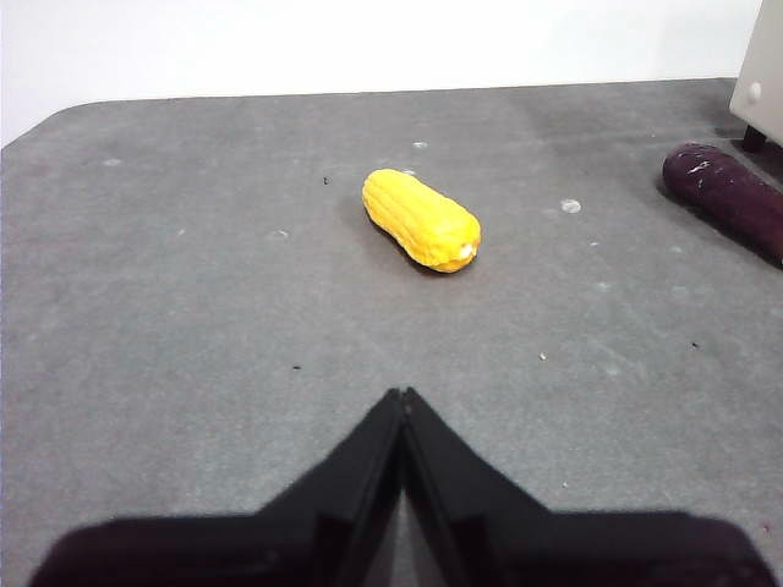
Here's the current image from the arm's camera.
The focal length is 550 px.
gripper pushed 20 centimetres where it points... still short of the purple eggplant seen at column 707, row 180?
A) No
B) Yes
B)
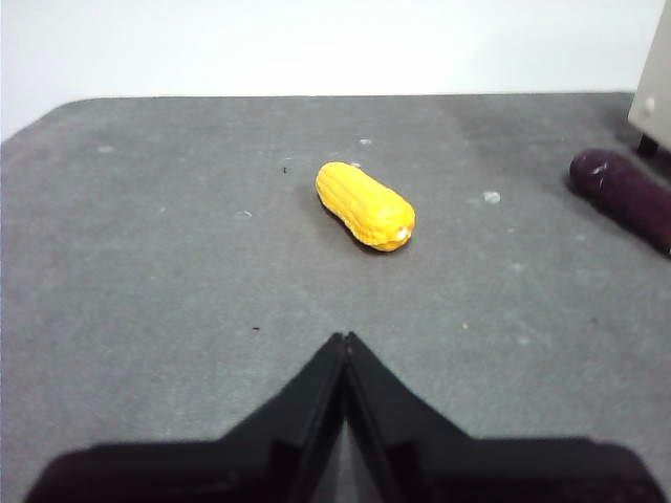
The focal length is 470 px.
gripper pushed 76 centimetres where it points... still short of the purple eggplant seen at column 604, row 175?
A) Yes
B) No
B)
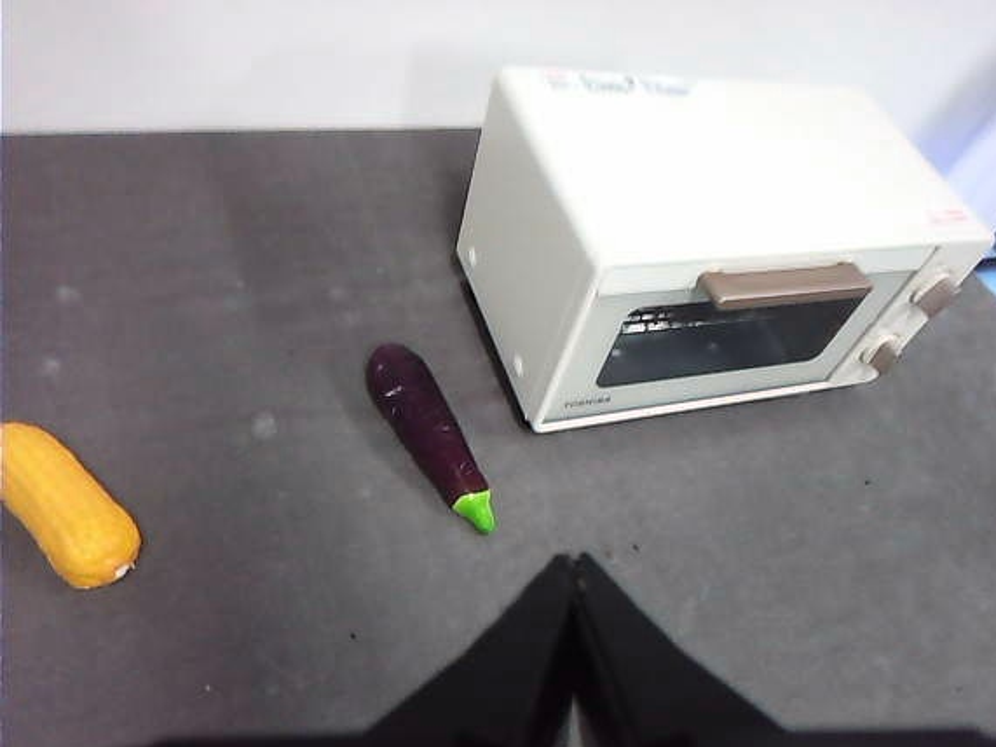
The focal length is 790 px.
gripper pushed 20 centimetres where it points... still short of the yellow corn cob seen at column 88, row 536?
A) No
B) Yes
B)
